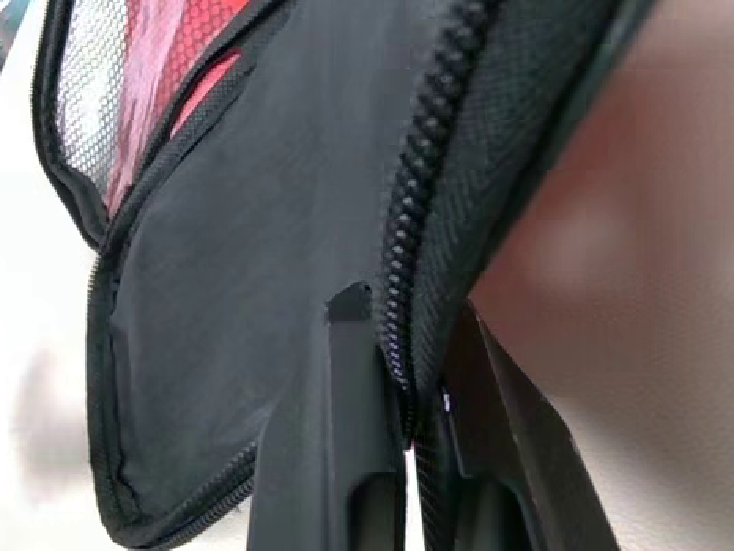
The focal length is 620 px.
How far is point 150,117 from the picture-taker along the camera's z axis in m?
0.24

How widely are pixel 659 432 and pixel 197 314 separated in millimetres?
126

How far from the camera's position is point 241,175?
181mm

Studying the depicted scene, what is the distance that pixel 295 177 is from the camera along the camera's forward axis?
0.526 ft

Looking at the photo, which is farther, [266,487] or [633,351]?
[633,351]

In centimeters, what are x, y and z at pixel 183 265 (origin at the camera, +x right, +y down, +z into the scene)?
(-5.8, -0.3, 19.2)

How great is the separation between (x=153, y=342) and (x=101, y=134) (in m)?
0.10

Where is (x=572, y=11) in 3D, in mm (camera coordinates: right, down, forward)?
(18, -23, 55)

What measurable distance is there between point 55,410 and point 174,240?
130mm

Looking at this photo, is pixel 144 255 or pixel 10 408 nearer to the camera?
pixel 144 255

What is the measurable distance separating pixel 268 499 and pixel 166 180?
0.17 m

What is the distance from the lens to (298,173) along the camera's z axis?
15.9cm

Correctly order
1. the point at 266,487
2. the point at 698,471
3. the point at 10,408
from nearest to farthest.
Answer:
the point at 266,487 → the point at 698,471 → the point at 10,408

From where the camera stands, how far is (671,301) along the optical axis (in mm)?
105

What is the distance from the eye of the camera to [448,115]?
61mm

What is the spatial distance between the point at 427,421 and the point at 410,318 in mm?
12

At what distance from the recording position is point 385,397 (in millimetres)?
67

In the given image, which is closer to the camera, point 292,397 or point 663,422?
point 292,397

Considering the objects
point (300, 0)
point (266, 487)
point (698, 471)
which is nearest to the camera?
point (266, 487)

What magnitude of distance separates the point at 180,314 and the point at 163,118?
0.261 feet

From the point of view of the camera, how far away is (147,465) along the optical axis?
17.8 cm

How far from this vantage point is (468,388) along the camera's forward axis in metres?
0.07

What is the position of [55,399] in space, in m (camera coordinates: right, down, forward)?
(-0.143, 0.057, 0.277)
